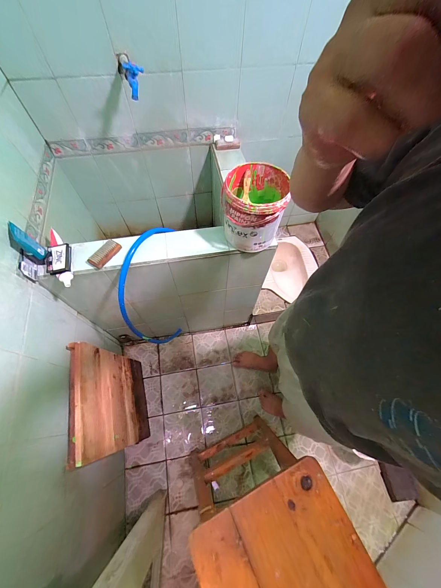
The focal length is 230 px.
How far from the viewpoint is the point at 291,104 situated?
41.33 inches

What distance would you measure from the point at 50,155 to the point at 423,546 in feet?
7.76

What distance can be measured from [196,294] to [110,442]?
0.62 m

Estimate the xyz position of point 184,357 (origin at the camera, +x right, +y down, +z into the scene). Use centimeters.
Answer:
(-21.1, 37.4, 139.0)

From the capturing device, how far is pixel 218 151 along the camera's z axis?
102.8 centimetres

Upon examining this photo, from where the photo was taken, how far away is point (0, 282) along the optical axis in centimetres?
59.1

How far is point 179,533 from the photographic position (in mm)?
1070

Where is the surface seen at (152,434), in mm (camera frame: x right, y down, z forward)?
(-348, 724, 1207)

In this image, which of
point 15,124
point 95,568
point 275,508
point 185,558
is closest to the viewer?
point 275,508

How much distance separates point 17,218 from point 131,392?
0.82m

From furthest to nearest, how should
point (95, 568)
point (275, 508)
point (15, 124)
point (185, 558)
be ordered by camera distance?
point (185, 558)
point (15, 124)
point (95, 568)
point (275, 508)

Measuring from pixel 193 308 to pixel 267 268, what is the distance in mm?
419

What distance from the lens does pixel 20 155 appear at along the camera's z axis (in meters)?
0.78

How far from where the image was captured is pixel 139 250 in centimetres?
75.5

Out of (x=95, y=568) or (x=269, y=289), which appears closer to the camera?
(x=95, y=568)

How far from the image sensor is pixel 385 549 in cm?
108.8

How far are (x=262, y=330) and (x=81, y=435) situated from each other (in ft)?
3.44

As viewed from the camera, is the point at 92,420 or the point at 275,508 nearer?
the point at 275,508

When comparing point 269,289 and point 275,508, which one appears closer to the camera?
point 275,508

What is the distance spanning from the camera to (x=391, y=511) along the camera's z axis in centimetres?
117.4

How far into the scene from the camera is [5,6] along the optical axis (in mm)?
710

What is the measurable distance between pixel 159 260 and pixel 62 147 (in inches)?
28.07

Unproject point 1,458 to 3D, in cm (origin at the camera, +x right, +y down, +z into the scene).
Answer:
(-48.0, 36.0, 51.3)
